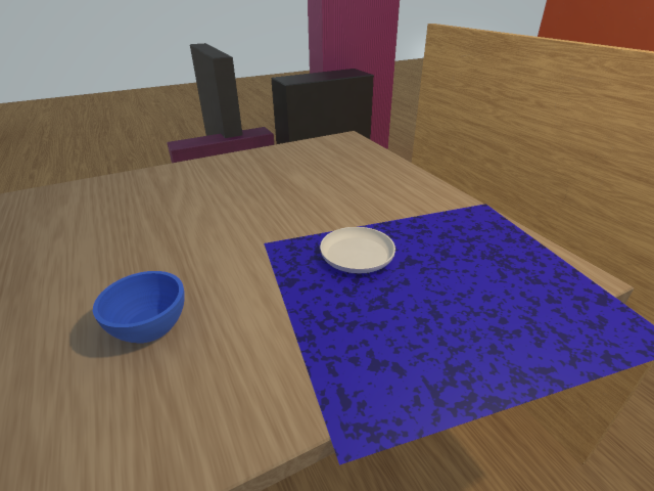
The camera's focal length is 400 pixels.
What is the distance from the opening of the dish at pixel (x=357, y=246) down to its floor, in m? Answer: 0.014
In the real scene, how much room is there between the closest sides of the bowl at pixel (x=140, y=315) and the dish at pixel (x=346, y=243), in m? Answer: 0.194
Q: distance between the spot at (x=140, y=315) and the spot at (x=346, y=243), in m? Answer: 0.304
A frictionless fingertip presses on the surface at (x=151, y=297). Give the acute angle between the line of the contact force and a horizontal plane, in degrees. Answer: 31
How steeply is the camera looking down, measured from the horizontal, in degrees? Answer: 34
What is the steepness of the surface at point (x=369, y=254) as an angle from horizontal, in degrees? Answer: 0
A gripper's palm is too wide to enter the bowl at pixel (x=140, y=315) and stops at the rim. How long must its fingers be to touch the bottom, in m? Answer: 0.043
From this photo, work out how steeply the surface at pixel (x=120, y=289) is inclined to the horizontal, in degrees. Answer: 80
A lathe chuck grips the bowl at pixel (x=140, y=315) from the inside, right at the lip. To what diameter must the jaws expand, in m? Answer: 0.087
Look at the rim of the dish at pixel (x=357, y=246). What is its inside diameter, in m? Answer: 0.107
